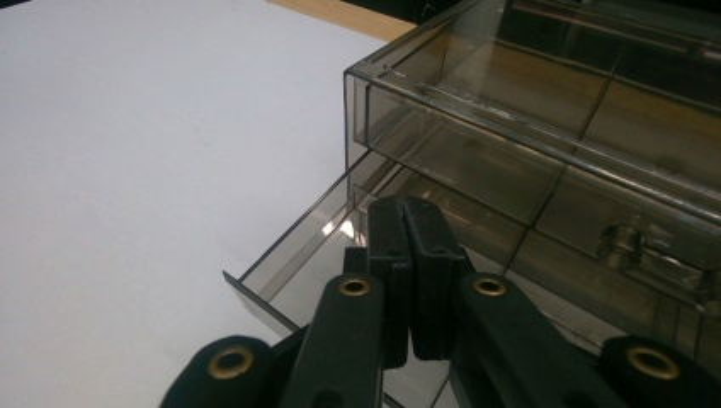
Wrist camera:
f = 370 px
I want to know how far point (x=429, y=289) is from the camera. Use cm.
7.5 cm
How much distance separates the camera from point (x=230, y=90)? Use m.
0.310 m
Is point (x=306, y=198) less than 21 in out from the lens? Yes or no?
Yes
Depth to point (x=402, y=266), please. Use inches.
3.0 in
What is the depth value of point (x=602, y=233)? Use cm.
11.3 cm
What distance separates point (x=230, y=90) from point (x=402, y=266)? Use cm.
28.4 cm
